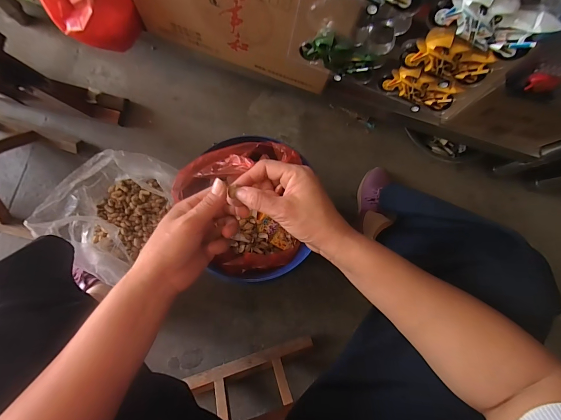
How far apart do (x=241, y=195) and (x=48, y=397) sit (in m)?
0.227

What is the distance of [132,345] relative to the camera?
26.8 cm

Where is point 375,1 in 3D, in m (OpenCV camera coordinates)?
(0.104, -0.227, 0.320)

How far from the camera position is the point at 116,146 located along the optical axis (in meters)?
0.766

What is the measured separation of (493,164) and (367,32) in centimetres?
63.3

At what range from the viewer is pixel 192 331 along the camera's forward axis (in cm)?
72.3

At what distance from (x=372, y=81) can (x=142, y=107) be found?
0.594 metres

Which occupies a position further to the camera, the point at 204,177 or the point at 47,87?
the point at 47,87

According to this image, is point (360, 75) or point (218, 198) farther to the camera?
point (360, 75)

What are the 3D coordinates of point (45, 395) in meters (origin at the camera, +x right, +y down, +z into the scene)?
(-0.186, 0.147, 0.232)

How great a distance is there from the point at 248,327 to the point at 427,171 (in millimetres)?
648

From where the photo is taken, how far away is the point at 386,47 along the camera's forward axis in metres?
0.378

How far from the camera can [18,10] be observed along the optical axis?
739mm

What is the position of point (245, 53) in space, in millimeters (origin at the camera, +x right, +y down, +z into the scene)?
(-71, -321, 599)

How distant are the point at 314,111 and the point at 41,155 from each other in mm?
712

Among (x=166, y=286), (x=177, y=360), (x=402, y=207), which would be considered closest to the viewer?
(x=166, y=286)

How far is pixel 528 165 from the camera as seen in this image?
73.5cm

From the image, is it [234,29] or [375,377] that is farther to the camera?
[234,29]

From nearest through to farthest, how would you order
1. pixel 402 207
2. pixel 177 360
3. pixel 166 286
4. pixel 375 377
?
pixel 166 286
pixel 375 377
pixel 402 207
pixel 177 360

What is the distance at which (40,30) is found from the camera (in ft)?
2.545

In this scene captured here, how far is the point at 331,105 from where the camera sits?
827mm

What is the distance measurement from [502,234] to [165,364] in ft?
2.395

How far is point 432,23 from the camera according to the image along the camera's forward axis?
0.331m
